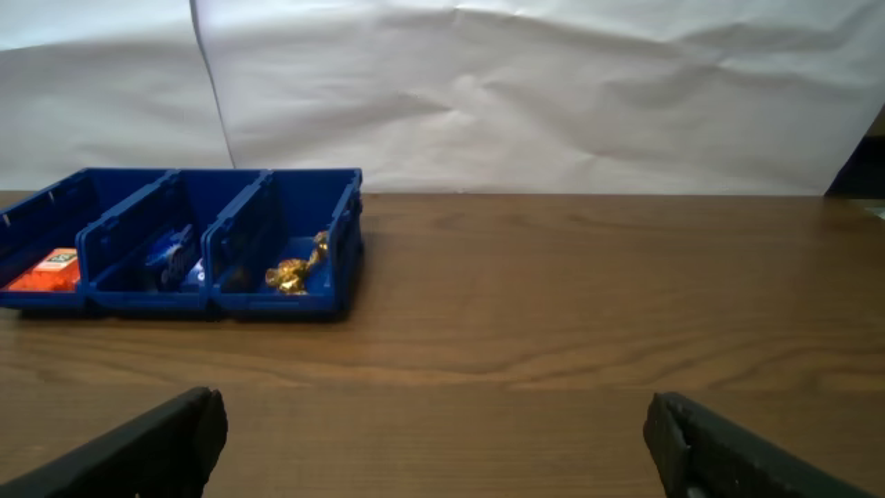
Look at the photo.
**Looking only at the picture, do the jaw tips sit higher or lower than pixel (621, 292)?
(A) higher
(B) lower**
B

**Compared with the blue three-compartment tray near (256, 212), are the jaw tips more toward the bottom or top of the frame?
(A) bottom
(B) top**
A

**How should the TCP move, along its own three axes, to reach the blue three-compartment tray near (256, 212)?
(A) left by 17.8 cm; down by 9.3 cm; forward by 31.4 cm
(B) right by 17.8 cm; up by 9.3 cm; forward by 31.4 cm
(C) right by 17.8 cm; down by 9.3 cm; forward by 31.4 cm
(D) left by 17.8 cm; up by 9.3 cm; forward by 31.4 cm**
A

